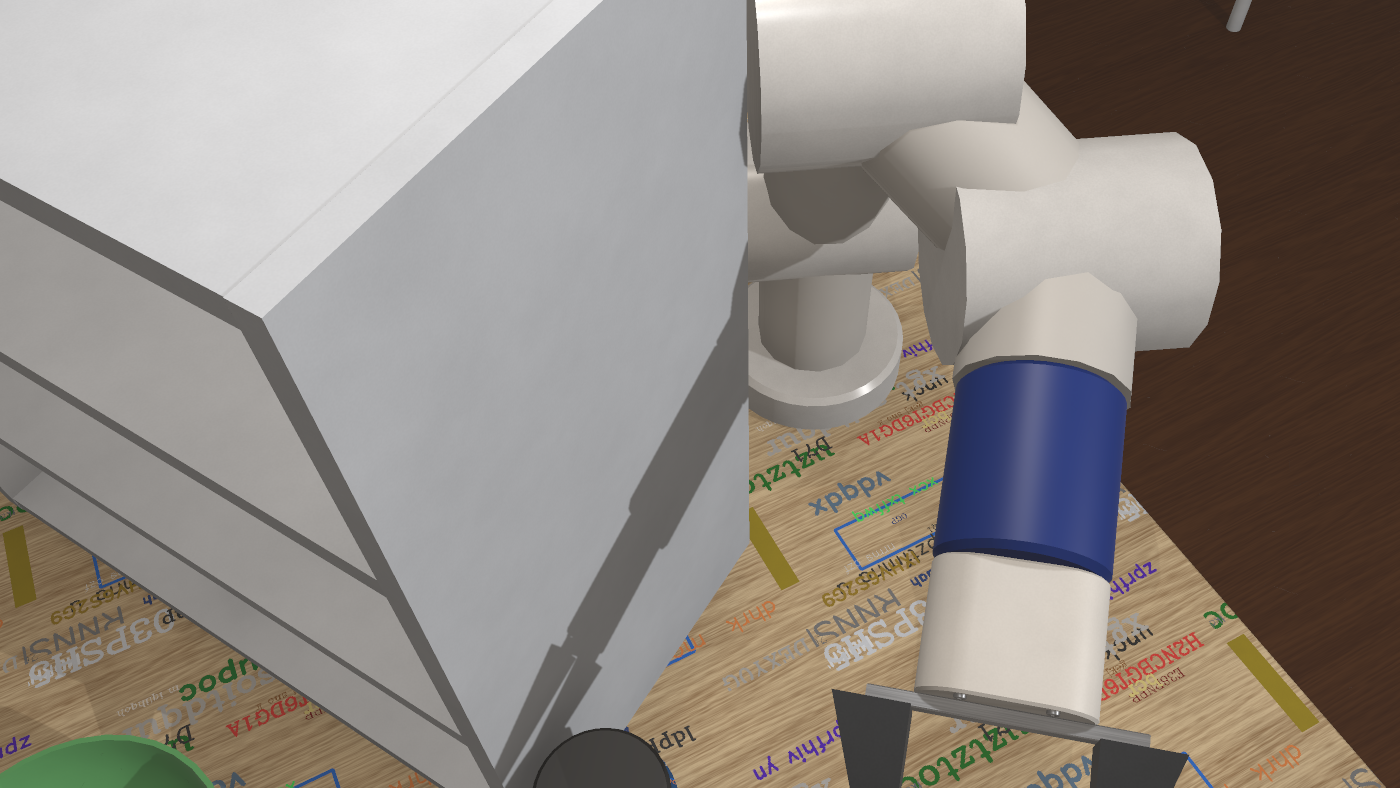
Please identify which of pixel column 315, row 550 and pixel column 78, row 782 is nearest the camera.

pixel column 315, row 550

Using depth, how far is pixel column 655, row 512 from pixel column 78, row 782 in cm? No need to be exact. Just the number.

36

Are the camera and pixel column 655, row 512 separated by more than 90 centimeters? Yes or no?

no

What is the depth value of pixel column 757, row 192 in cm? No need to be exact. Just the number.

68

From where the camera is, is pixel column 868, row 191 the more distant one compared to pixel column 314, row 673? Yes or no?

no

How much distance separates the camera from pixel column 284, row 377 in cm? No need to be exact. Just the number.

31

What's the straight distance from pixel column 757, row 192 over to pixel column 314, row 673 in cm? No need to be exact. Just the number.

39

